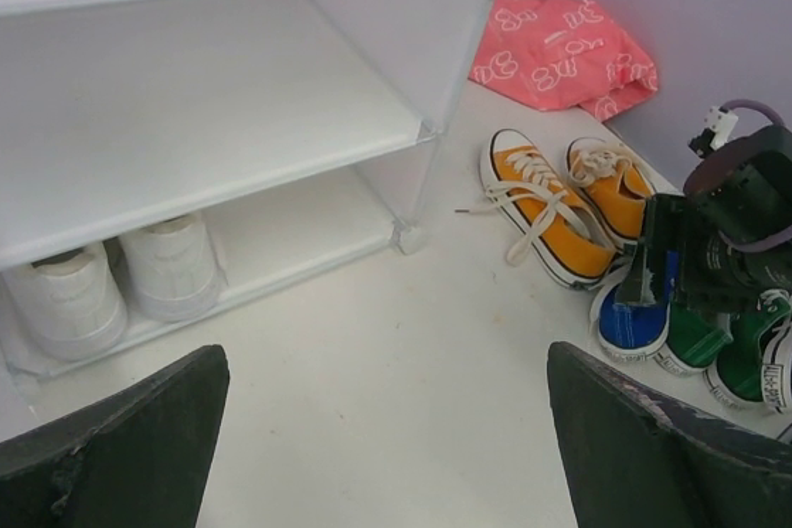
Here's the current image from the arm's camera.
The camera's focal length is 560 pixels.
Sideways distance, fingertips to the white shoe located at (67, 299) in mm? Roughly is fine. left by 240 mm
Quick check: fingertips to the white shoe located at (67, 299), along the approach axis, how far in mm? Roughly is fine. 173 mm
